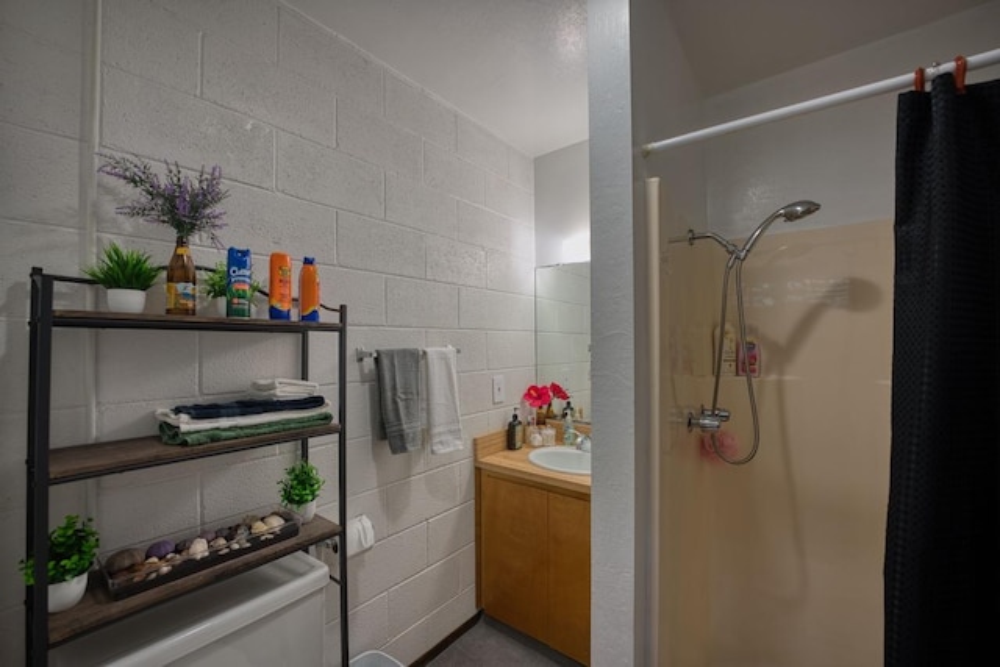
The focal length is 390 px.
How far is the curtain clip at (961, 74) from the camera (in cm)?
66.7
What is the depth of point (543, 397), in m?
2.257
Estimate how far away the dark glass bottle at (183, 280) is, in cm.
94.7
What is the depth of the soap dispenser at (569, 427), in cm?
220.6
